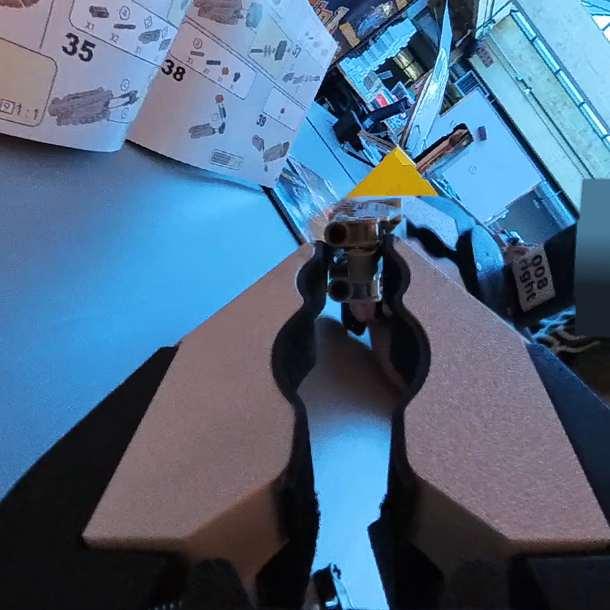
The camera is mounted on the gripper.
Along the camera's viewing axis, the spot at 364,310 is 337 mm out.
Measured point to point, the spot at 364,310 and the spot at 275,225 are 111 mm apart.
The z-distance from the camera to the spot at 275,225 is 403 mm.
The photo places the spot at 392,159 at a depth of 693 mm.
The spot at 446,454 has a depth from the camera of 73 mm.
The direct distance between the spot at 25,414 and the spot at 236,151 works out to 252 mm.
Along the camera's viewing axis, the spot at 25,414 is 143 mm out.
